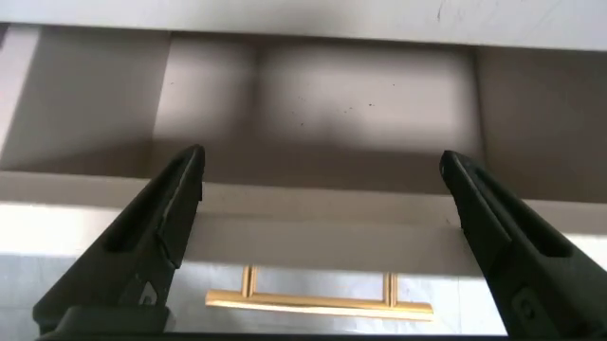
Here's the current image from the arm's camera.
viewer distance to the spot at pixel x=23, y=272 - 0.60 metres
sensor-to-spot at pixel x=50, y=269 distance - 0.60 metres
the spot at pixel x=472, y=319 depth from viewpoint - 0.58 metres
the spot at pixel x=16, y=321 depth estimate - 0.58 metres
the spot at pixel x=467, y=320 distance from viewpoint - 0.58 metres
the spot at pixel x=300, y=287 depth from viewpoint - 0.61 metres
